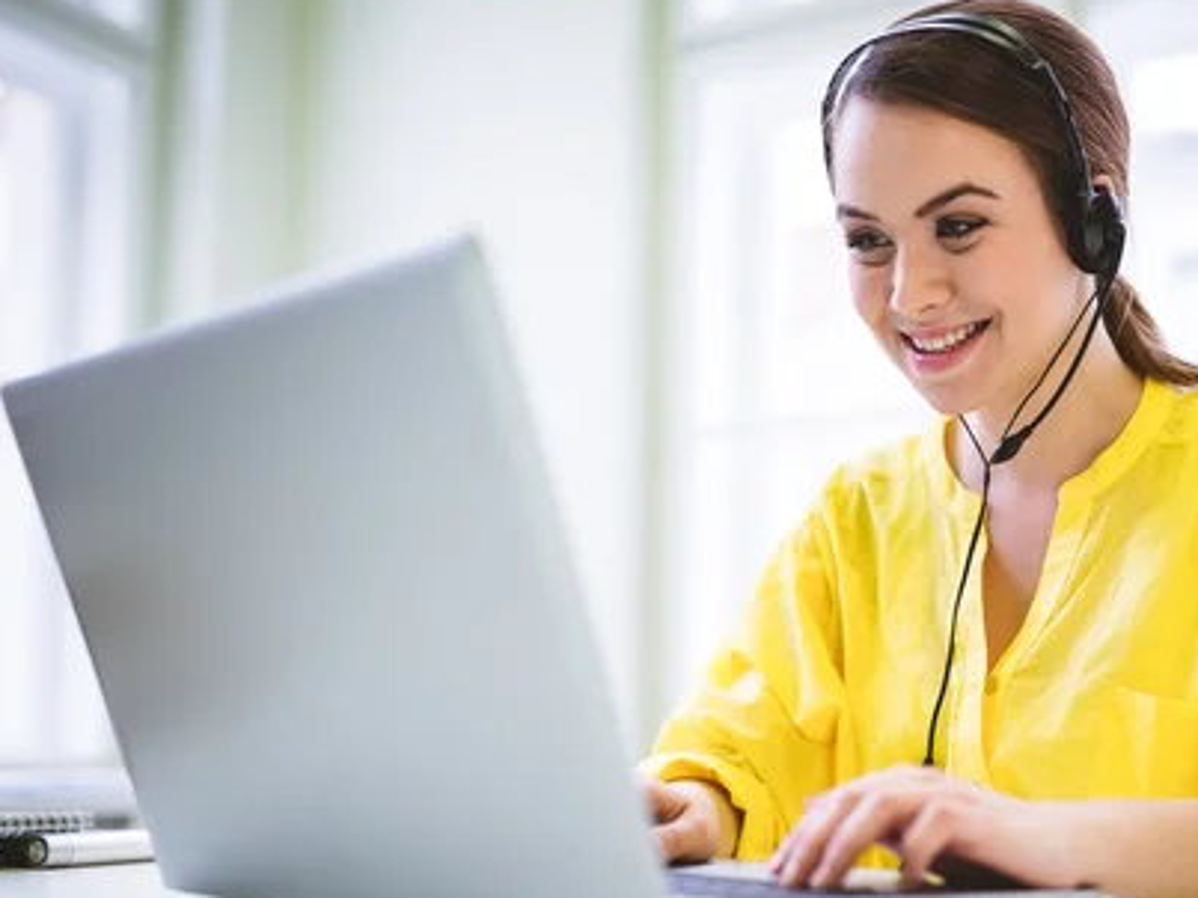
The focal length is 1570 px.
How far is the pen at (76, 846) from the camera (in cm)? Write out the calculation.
Opposite edges: (0, 856), (153, 847)
True size across the line of sight ≈ 10.4 cm
Apparent size = √((153 - 0)² + (856 - 847)²) = 153 px
Distance from the camera = focal length · true size / apparent size = 1570 · 10.4 / 153 = 106.7 cm
